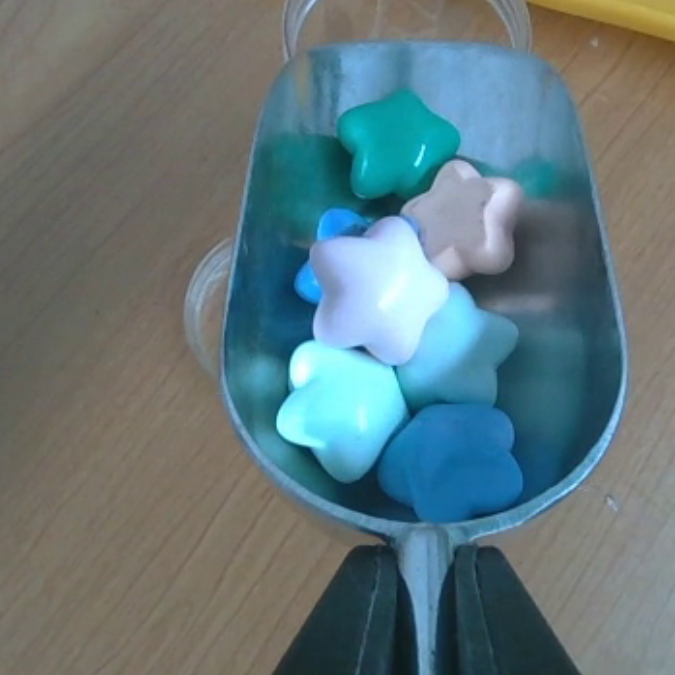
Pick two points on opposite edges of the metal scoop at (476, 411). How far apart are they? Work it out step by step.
Physical size ≈ 5.2 cm
Opposite edges: (231, 411), (619, 411)
Size in the image = 619 − 231 = 388 px
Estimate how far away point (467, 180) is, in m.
0.134
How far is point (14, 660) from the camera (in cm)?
25.7
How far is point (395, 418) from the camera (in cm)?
11.8
